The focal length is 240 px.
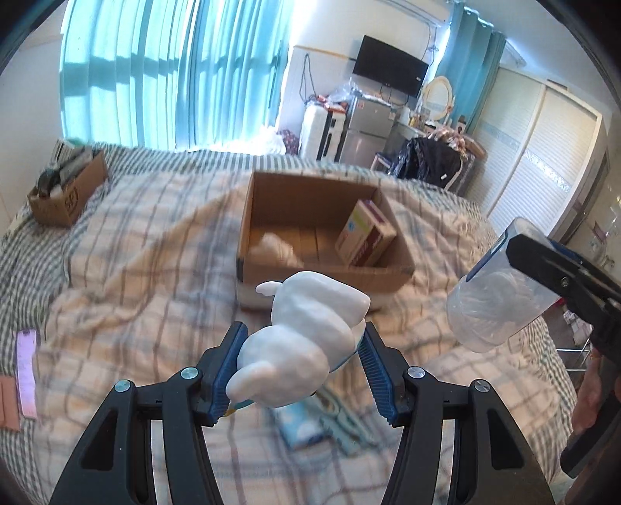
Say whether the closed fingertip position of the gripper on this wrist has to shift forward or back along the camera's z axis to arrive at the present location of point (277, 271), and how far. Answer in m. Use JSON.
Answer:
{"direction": "forward", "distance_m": 0.112}

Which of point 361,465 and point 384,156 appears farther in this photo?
point 384,156

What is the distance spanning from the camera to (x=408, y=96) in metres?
1.738

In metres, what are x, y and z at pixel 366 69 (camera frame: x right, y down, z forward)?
(0.569, -1.710, 1.520)

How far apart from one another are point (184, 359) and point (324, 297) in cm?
23.0

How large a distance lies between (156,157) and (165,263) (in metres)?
0.382

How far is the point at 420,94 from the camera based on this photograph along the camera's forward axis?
1.677 meters

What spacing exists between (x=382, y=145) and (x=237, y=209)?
1893mm

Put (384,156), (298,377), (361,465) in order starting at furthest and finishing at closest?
(384,156) > (361,465) > (298,377)

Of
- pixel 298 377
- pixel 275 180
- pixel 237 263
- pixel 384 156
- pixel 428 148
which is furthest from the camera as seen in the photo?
pixel 384 156

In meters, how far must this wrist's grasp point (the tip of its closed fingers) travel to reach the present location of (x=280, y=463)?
0.145

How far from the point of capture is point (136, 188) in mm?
389

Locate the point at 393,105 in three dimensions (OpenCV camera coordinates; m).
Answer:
(0.892, -1.535, 1.819)

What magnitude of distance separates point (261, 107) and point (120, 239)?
212.2 cm

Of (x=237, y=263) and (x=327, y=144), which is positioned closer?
(x=237, y=263)

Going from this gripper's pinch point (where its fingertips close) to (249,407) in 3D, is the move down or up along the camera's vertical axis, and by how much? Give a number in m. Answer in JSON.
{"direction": "down", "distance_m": 0.125}

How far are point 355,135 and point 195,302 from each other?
6.307 ft

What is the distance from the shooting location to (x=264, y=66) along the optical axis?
5.159ft

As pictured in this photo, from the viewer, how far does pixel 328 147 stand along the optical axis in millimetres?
1781

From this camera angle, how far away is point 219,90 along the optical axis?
1.574 m

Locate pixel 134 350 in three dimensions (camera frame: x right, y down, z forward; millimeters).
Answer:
(-194, 101, 214)

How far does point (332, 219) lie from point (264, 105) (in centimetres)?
204.9

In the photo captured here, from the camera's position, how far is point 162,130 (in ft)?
4.339

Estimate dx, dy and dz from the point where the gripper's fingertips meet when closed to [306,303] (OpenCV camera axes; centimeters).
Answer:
(0.2, -1.9, -3.8)

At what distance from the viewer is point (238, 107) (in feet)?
5.865

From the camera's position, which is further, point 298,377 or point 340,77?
point 340,77

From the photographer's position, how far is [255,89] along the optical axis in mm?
1727
